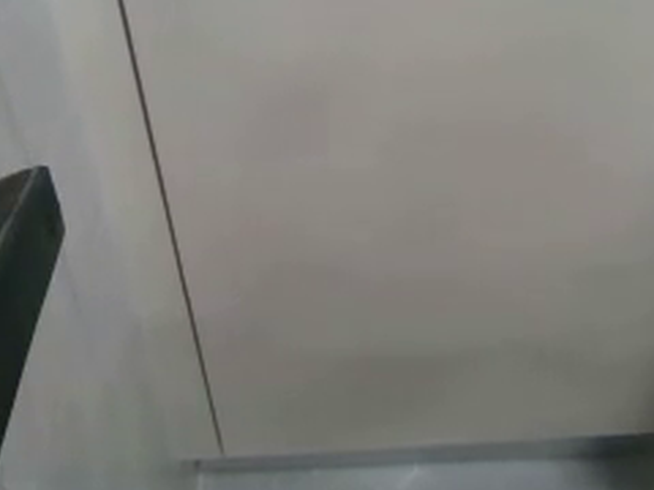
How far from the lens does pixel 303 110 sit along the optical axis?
61.0 centimetres

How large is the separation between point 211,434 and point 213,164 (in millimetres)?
312

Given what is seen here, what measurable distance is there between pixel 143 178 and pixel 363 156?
0.158 metres

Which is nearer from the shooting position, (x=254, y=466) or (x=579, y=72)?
(x=579, y=72)

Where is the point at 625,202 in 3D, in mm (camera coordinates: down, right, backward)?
(-33, 229, -687)

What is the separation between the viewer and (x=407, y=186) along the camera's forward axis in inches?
26.08

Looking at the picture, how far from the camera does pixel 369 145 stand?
63.4 cm

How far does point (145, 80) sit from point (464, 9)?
0.211 meters

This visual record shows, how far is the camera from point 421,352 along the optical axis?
2.628 ft

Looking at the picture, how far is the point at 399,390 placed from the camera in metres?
0.843

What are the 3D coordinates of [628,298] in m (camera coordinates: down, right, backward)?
(0.045, 0.256, -0.764)

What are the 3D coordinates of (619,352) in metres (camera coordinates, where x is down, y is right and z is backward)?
(0.099, 0.268, -0.822)

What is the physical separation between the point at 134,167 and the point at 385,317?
25.6cm

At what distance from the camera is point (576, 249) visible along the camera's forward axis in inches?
28.37

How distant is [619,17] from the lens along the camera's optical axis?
1.886ft

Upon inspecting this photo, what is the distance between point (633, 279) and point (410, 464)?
0.854ft

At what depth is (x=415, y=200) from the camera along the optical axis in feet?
2.203

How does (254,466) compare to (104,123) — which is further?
(254,466)

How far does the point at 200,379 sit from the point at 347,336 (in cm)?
14.0

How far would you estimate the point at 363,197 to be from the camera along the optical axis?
66.6 centimetres
